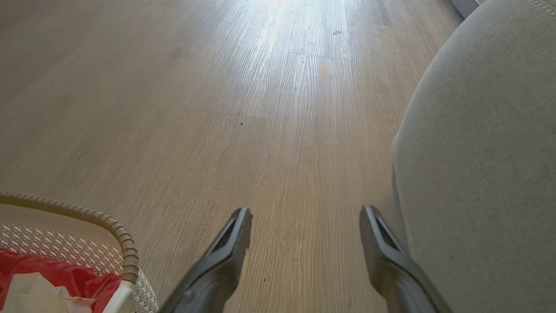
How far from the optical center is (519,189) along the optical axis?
0.163m

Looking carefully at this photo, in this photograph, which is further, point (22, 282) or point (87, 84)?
point (87, 84)

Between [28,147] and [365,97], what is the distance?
2.252 ft

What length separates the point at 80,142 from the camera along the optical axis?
0.530 m

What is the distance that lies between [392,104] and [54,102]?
742 millimetres

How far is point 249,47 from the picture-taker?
2.611 feet

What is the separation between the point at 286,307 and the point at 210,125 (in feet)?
1.226

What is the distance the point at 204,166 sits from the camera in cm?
49.6

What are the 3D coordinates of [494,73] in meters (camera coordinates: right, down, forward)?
(0.168, -0.066, 0.200)

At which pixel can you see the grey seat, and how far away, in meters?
(529, 193), 0.155 meters

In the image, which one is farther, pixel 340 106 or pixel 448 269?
pixel 340 106

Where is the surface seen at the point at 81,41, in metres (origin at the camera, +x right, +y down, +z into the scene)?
(-0.535, -0.314, 0.793)

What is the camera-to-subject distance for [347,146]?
537 millimetres

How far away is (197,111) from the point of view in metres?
0.599

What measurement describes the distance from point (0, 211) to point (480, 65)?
1.484 ft

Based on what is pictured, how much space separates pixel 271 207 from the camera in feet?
1.438

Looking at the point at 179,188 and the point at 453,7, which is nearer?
the point at 179,188

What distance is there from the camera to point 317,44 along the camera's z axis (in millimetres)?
828
